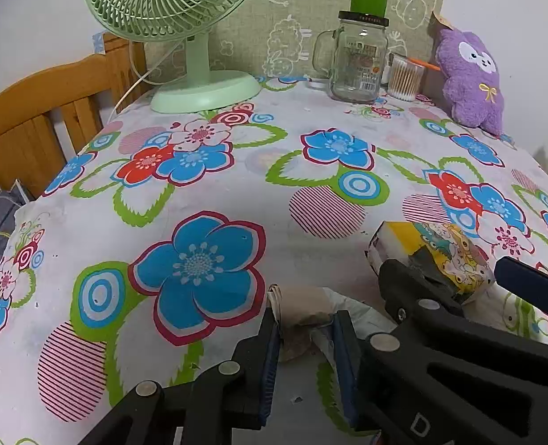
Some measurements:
For the surface at (235, 78) versus the surface at (114, 270), closer to the camera is the surface at (114, 270).
For the surface at (456, 138) versus the surface at (297, 399), closer to the camera is the surface at (297, 399).
The z-distance from the camera to the surface at (443, 237) is 0.123 metres.
The surface at (525, 333) appears at a camera distance of 0.109 metres.
Judging by eye, the surface at (454, 235) is 0.124 metres from the camera.
Between the surface at (114, 270) and the surface at (297, 399), the distance is 0.132 metres.
